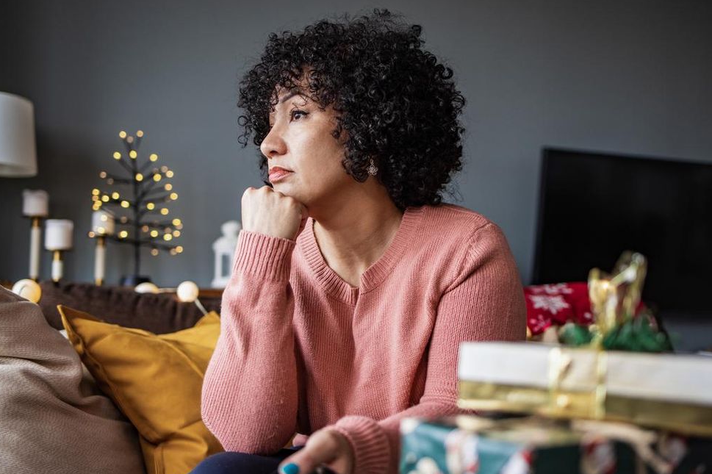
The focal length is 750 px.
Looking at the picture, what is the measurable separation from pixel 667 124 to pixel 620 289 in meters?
3.72

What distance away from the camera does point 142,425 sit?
136 cm

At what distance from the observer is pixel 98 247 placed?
2962 millimetres

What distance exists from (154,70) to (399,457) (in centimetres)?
281

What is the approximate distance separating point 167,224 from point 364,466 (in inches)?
104

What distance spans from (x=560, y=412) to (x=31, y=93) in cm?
309

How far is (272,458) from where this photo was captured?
1021 mm

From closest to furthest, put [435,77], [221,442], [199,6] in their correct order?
1. [221,442]
2. [435,77]
3. [199,6]

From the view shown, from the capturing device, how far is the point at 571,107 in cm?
378

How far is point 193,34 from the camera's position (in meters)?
3.35

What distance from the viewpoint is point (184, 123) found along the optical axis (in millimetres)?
3314

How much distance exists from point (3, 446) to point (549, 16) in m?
3.38

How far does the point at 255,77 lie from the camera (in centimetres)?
144

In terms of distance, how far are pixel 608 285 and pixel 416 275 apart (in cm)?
64

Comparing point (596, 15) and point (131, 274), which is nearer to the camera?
point (131, 274)

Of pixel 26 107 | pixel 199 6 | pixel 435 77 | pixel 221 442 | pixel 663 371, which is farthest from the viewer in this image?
pixel 199 6

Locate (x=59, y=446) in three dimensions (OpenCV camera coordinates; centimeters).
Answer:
(-46, 33, 117)

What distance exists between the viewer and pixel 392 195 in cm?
131

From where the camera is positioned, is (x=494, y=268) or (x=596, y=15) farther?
(x=596, y=15)

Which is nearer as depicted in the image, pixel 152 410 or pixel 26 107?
pixel 152 410

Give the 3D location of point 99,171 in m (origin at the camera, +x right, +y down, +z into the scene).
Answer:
(-1.09, -0.28, 3.20)

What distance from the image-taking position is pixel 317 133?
124cm

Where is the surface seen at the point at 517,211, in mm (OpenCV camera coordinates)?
(799, -127, 3689)
